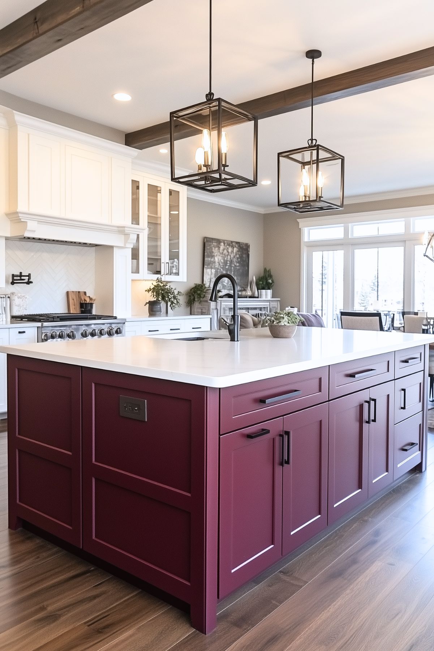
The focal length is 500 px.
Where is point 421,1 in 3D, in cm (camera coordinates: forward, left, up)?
(289, -119, 188)

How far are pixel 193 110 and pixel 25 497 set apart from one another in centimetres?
197

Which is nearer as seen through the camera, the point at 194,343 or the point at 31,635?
the point at 31,635

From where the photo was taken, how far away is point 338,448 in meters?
2.37

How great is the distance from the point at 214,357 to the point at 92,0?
2120mm

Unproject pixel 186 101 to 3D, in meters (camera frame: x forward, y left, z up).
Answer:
(4.47, 0.28, 2.01)

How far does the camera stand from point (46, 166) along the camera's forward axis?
4.59 metres

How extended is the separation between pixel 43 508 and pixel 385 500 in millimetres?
1859

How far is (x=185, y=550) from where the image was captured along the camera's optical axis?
1725 mm

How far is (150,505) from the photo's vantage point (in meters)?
1.84

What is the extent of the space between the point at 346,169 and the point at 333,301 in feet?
9.47

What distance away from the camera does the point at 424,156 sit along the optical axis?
5.87 m

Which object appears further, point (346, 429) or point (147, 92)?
point (147, 92)

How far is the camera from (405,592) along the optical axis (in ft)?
6.35

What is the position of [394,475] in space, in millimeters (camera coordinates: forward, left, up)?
(2957, -1053, -894)

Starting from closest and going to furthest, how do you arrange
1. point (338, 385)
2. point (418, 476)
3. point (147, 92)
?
point (338, 385)
point (418, 476)
point (147, 92)

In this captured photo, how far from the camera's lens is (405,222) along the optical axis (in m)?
7.86

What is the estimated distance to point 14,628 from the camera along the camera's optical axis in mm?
1686

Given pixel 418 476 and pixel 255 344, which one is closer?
pixel 255 344

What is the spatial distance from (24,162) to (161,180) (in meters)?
2.14

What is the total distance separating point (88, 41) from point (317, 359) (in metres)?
2.77

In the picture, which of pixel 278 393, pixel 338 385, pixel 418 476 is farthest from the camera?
pixel 418 476

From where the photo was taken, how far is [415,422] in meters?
3.27
